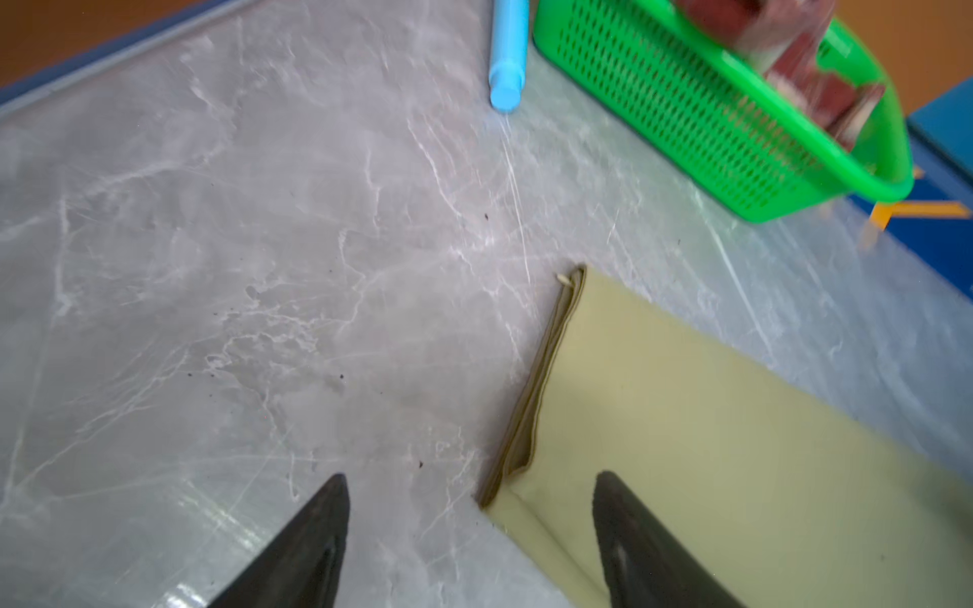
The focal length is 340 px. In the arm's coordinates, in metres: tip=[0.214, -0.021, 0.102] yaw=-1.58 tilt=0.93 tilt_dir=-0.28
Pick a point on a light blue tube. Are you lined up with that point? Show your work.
Light blue tube: pixel (508, 52)
Going straight down, the gripper lands at: (409, 478)
Offset right in the image ≈ 0.056 m
Offset up in the image ≈ 0.296 m
Image right, in the arm's axes = (cos(yaw), sin(yaw)) = (cos(-1.58), sin(-1.58)) = (-0.009, -1.000)
Image up, in the arm's axes = (-sin(yaw), cos(yaw)) = (1.000, -0.009)
Move = offset right · image right + offset up · image up = 0.056 · (-0.009, -1.000) + 0.296 · (1.000, -0.009) = (0.295, -0.059) m
Goal = tip + move = (0.214, -0.021) + (0.295, -0.059) = (0.509, -0.080) m
Distance to move = √(0.295² + (-0.059)²) = 0.301 m
Lined up (within 0.02 m)? 0.301 ≥ 0.02, so no
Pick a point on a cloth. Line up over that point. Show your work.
Cloth: pixel (711, 447)
Going straight down, the gripper lands at: (409, 478)
Offset right in the image ≈ 0.211 m
Offset up in the image ≈ 0.013 m
Image right, in the arm's axes = (cos(yaw), sin(yaw)) = (cos(-1.58), sin(-1.58)) = (-0.009, -1.000)
Image up, in the arm's axes = (-sin(yaw), cos(yaw)) = (1.000, -0.009)
Move = offset right · image right + offset up · image up = 0.211 · (-0.009, -1.000) + 0.013 · (1.000, -0.009) = (0.011, -0.211) m
Goal = tip + move = (0.214, -0.021) + (0.011, -0.211) = (0.225, -0.232) m
Distance to move = √(0.011² + (-0.211)²) = 0.211 m
Lined up before the move (within 0.02 m)? 0.211 ≥ 0.02, so no
